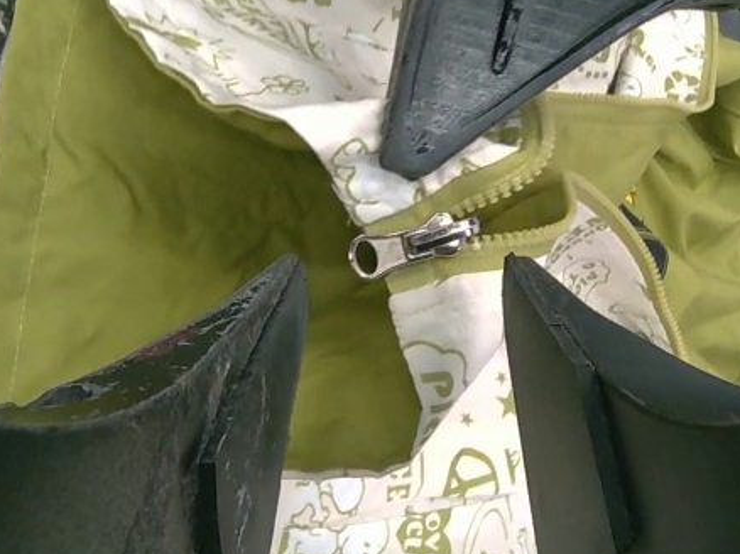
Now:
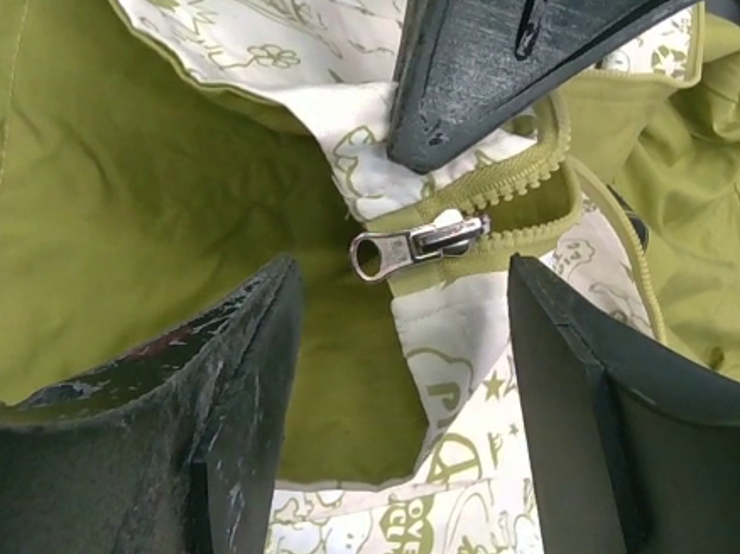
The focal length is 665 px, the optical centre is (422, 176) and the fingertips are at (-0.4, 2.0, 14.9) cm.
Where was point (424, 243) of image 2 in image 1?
[417, 243]
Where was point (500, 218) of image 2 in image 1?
[499, 226]
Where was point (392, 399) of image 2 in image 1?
[394, 393]
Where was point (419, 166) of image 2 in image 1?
[409, 172]
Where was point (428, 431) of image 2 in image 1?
[421, 415]
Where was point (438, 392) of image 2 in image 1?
[431, 380]
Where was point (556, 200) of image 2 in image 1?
[554, 209]
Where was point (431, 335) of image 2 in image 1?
[426, 328]
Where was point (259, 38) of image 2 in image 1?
[272, 70]
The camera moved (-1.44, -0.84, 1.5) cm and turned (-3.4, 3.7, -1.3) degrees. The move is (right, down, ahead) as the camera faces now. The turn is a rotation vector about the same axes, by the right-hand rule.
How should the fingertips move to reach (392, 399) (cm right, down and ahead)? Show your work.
Same point in image 1: (394, 393)
Lens distortion: small
Corrected for the turn = (394, 393) rotated by (3.4, -3.7, 1.3) degrees = (347, 350)
Parallax in y = 350 - 399 = -49 px
Pixels from centre = 350 - 176 = 174 px
Depth = (focal length · move down - pixels from centre · move ahead) / parallax = (665 · (-0.84) - 174 · 1.5) / (-49) = (-558.6 - 261) / (-49) = -819.6 / (-49) = 16.7 cm
Right of the camera = (x - centre x) · depth / focal length = (392 - 422) · 16.7 / 665 = -0.8 cm
Down from the camera = (y - centre y) · depth / focal length = (399 - 176) · 16.7 / 665 = 5.6 cm
Offset = (right, down, depth) - fingertips = (-0.8, 5.6, 16.7) - (-0.4, 2.0, 14.9) = (-0.4, 3.6, 1.8) cm
Would closing now pinch that exact spot? no
